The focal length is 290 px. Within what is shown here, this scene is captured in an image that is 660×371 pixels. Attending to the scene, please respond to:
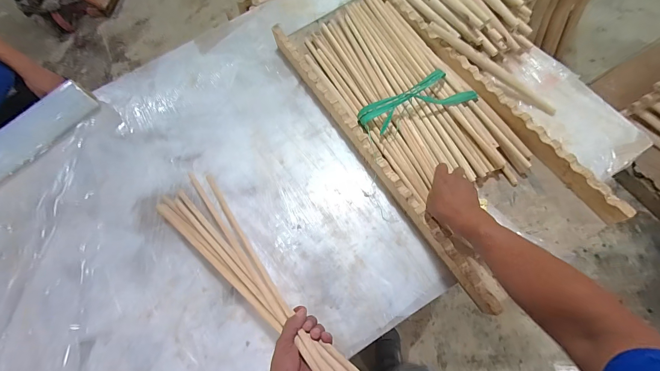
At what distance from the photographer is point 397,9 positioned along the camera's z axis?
80.9 cm

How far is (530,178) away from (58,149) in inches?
48.68

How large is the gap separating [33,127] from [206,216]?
594mm

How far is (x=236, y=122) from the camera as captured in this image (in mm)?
804

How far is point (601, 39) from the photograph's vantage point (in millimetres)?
1632

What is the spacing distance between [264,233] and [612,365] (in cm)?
59.3

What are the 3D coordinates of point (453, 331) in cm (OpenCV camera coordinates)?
(53.4, 63.0, 125.5)

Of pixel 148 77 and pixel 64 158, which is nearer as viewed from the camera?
pixel 64 158

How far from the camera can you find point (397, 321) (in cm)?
60.9

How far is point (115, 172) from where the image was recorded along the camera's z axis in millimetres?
778

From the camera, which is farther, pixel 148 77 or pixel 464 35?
pixel 148 77

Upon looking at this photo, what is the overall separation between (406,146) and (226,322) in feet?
1.856

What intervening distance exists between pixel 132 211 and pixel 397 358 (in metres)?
1.101

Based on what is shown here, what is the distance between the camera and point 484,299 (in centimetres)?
54.2

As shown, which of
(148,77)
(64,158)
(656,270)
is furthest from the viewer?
(656,270)

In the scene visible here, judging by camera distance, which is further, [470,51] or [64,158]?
[64,158]

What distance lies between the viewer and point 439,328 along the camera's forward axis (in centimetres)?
126.4

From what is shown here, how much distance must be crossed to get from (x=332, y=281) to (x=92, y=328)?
1.769 feet

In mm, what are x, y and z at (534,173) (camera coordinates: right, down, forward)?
(461, -27, 654)

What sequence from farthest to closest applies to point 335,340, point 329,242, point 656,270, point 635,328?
1. point 656,270
2. point 329,242
3. point 335,340
4. point 635,328

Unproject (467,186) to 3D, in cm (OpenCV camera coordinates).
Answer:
(25.9, 0.2, 54.8)

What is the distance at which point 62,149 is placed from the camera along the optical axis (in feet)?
2.682

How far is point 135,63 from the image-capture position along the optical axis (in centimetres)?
206.0
